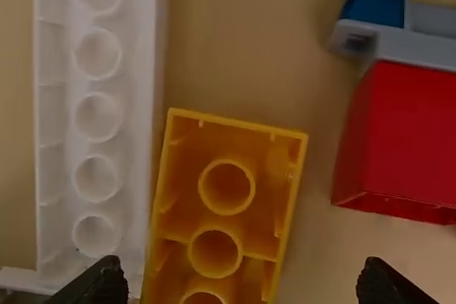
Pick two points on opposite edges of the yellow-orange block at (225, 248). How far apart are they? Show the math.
Physical span ≈ 3.2 cm
Edges: (151, 234), (283, 260)
Span in pixels = √((283 - 151)² + (260 - 234)²) = 135 px
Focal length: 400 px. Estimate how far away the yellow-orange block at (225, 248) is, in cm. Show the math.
Distance = focal length · physical span / span in pixels = 400 · 3.2 / 135 = 9.5 cm
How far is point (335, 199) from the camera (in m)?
0.108
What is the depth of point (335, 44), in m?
0.102
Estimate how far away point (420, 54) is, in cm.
8.7
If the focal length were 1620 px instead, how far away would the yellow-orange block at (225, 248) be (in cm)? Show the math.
Distance = focal length · physical span / span in pixels = 1620 · 3.2 / 135 = 38.4 cm
